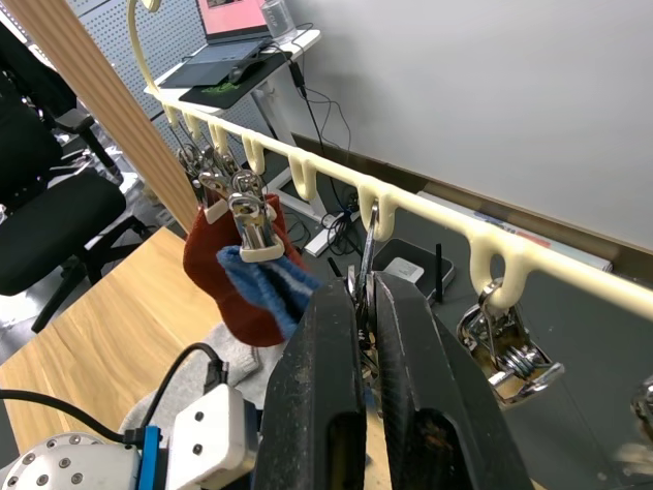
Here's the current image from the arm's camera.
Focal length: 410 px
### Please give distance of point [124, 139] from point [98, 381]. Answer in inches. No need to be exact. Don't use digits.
Eleven inches.

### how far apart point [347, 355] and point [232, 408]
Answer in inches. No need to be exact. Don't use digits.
Seven inches.

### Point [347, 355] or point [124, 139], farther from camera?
Point [124, 139].

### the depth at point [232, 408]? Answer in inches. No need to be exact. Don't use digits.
Nine inches.

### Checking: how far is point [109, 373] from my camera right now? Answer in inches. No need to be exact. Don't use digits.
Eighteen inches.

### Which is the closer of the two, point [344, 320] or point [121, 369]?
Point [344, 320].

